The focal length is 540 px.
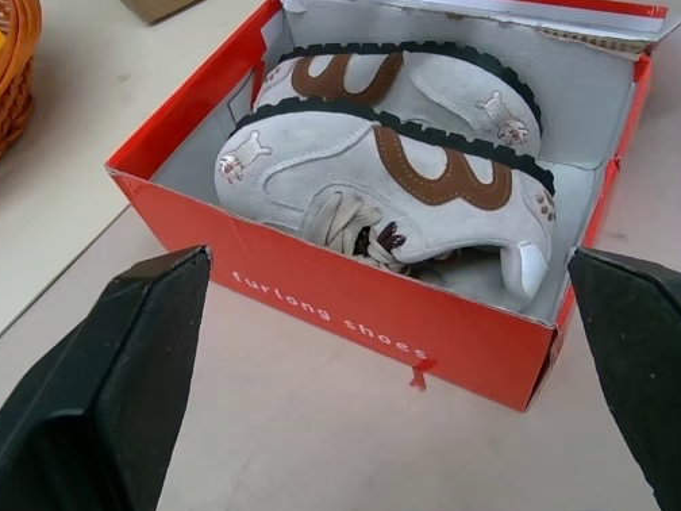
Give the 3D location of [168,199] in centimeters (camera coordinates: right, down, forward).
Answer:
(-7.4, -2.4, 22.9)

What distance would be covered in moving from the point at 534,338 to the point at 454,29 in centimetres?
17.2

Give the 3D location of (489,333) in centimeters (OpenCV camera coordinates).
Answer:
(5.1, 2.6, 18.3)

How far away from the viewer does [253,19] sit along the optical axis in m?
0.287

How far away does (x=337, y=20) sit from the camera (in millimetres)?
298

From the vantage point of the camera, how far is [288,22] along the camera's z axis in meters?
0.305

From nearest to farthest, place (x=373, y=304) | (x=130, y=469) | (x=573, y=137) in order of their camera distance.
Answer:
(x=130, y=469)
(x=373, y=304)
(x=573, y=137)

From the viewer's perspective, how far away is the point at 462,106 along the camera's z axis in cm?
25.5

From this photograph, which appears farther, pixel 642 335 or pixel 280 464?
pixel 280 464

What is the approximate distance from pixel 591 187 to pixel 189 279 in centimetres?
25.3

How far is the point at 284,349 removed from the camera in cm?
25.9

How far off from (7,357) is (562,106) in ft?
1.050

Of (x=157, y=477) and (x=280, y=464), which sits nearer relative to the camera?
(x=157, y=477)

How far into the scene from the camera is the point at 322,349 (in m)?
0.256

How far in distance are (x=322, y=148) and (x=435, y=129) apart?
0.170 feet

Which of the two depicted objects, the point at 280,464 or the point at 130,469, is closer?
the point at 130,469

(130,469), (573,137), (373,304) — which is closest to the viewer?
(130,469)

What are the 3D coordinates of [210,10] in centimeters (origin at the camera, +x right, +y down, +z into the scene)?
(-11.3, -21.4, 45.6)

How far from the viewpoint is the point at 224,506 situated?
0.223 meters

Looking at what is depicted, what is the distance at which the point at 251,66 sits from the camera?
0.293 metres

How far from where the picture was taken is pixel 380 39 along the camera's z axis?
294 mm

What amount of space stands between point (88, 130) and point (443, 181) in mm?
285

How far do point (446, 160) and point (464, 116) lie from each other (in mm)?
44
